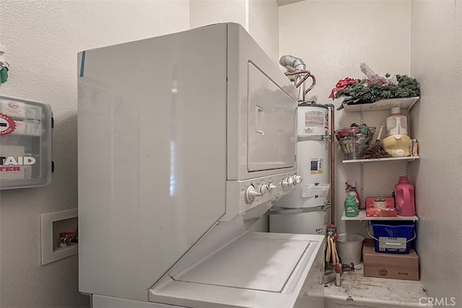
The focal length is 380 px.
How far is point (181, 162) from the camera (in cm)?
131.3
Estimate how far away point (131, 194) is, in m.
1.36
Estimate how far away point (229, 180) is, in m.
1.27
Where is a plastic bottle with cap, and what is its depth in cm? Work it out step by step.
Position in the image: (397, 135)
Edges: (395, 107), (398, 156)
Size in the image = √((398 − 395)² + (156 − 107)²) = 49 px
Real size ≈ 32.8 cm
Depth = focal length × real size ÷ size in the image = 380 × 32.8 ÷ 49 = 254.4 cm
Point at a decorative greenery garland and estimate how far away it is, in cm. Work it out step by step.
Position in the image: (381, 90)
Edges: (335, 94), (419, 86)
Size in the image = √((419 − 335)² + (94 − 86)²) = 84 px
Real size ≈ 54.2 cm
Depth = focal length × real size ÷ size in the image = 380 × 54.2 ÷ 84 = 245.2 cm
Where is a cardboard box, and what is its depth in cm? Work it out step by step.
Position in the image: (389, 263)
Edges: (362, 257), (418, 270)
Size in the image = √((418 − 362)² + (270 − 257)²) = 57 px
Real size ≈ 35.8 cm
Depth = focal length × real size ÷ size in the image = 380 × 35.8 ÷ 57 = 238.7 cm
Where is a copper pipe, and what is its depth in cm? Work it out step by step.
Position in the image: (332, 163)
Edges: (330, 104), (332, 223)
Size in the image = √((332 − 330)² + (223 − 104)²) = 119 px
Real size ≈ 84.8 cm
Depth = focal length × real size ÷ size in the image = 380 × 84.8 ÷ 119 = 270.8 cm
